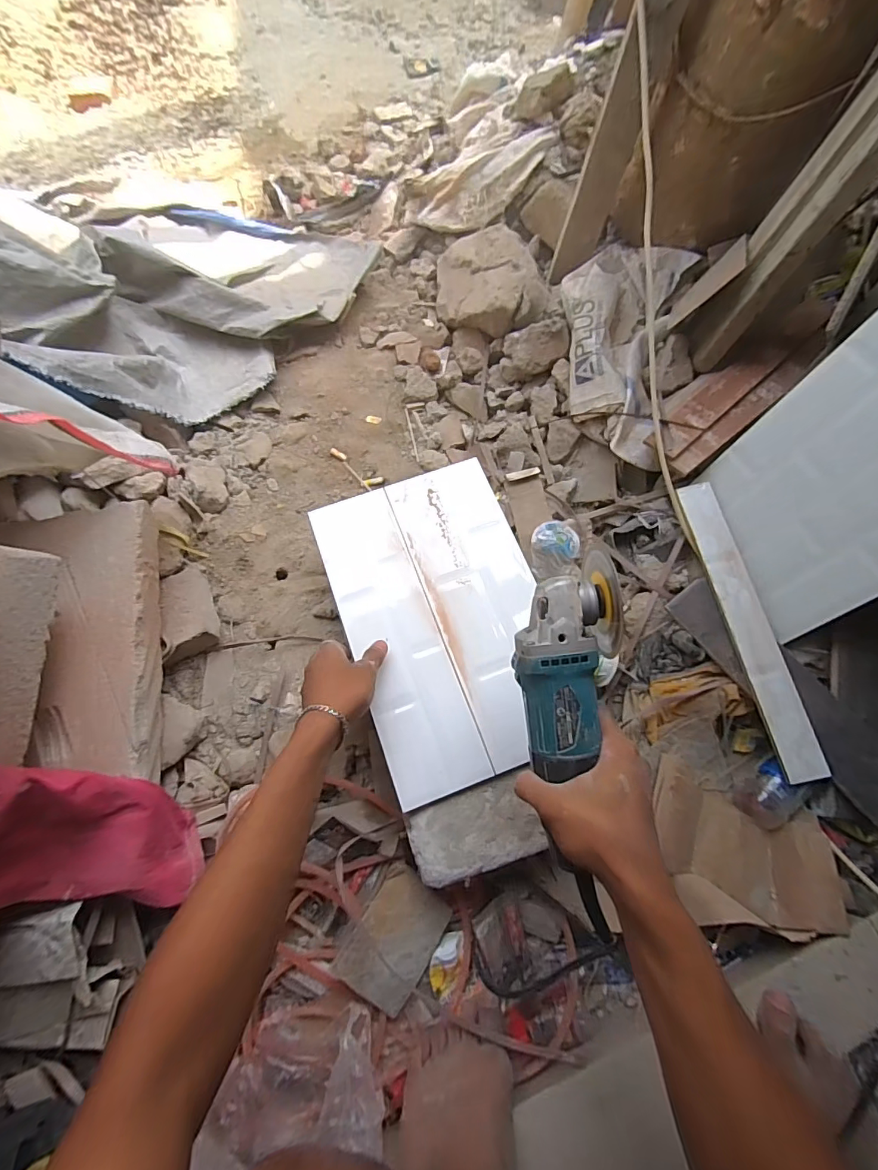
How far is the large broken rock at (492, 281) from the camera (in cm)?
85.0
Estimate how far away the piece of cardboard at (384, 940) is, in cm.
54.0
